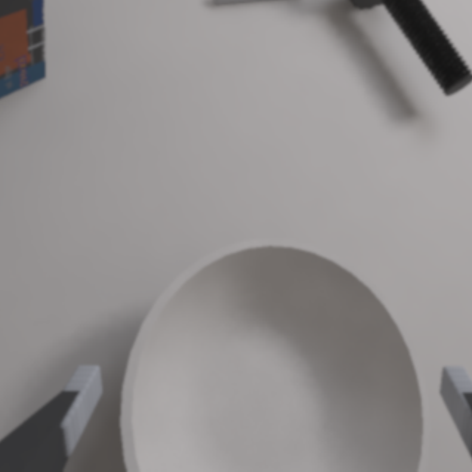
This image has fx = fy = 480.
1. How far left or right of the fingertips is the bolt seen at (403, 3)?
0.077 m to the right
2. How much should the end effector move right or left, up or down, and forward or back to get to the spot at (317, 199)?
0.022 m to the right, 0.022 m up, 0.102 m forward
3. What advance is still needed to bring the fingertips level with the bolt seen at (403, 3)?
0.182 m
